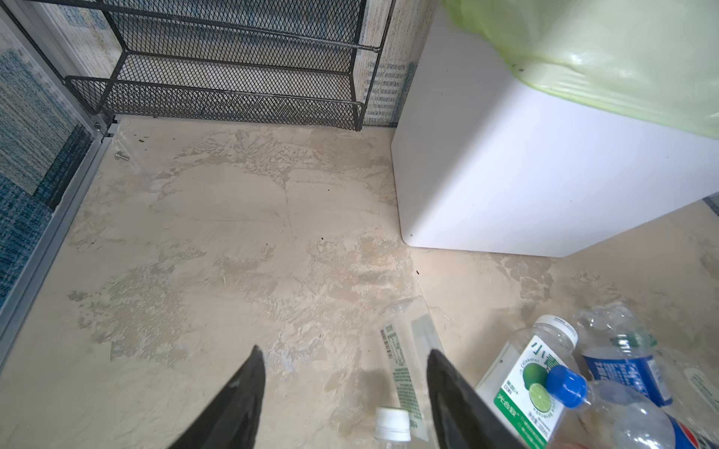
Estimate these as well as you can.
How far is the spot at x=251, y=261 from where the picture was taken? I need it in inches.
Approx. 12.4 in

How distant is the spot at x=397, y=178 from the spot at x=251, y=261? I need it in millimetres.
Approx. 244 mm

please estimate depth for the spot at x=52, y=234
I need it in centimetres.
Approx. 32.9 cm

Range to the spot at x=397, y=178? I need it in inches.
Approx. 15.8 in

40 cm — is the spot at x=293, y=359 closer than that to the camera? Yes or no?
Yes

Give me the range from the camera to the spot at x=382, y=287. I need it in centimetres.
Approx. 32.3 cm

